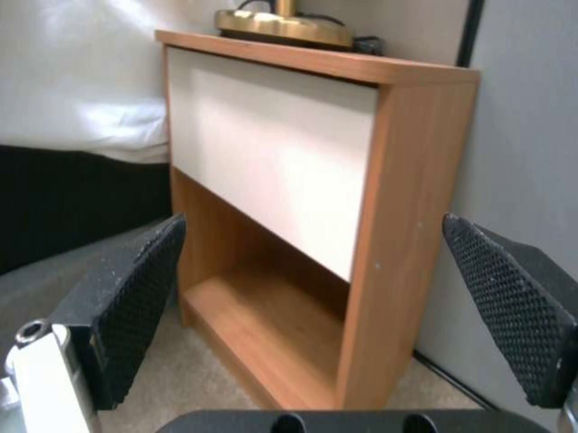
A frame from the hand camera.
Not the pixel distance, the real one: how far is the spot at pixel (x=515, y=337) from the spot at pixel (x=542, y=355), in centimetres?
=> Around 0.9 cm.
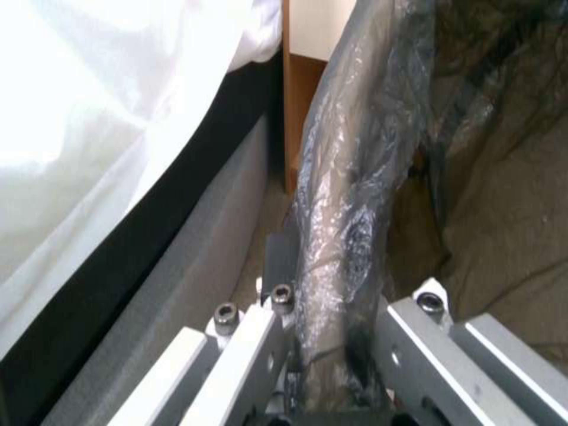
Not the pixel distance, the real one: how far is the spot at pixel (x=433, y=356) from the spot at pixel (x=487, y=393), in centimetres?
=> Around 1.2 cm.
